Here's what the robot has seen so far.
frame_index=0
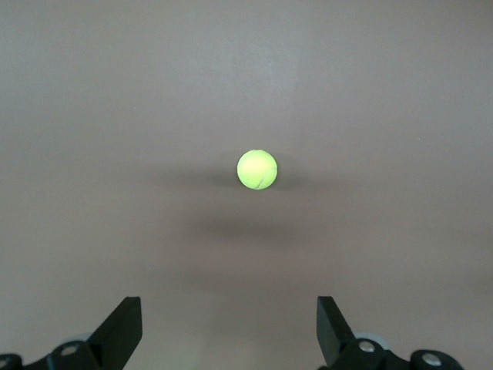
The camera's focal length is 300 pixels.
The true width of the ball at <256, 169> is 2.6 inches.
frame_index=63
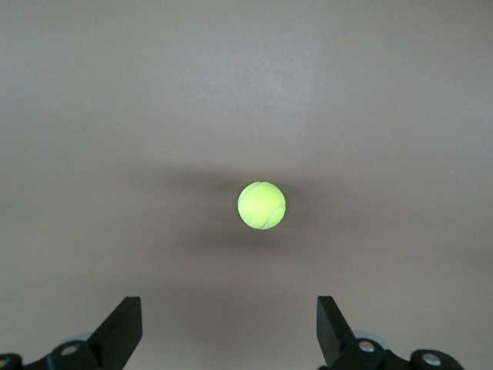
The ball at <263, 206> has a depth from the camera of 15.6 inches.
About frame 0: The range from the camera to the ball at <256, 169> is 18.7 inches.
